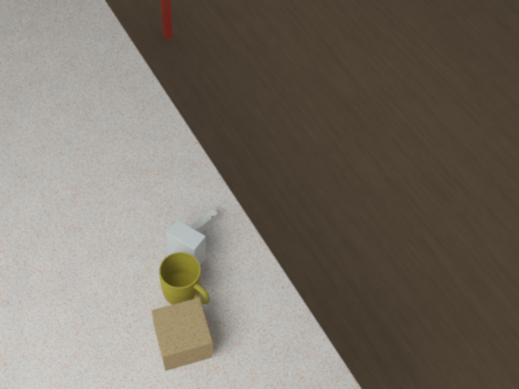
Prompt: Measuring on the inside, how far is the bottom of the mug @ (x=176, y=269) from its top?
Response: About 7 centimetres.

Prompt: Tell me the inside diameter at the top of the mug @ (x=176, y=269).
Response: About 7 centimetres.

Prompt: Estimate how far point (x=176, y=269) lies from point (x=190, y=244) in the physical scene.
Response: About 7 centimetres.

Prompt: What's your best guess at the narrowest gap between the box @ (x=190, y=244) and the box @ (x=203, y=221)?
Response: About 3 centimetres.

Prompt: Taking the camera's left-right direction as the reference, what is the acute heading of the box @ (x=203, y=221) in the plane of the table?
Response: About 46 deg.

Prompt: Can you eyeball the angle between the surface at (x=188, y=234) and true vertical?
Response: About 90 deg.

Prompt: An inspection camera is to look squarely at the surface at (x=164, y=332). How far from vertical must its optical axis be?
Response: About 0 deg.

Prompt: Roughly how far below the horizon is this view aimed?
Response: About 55 deg.

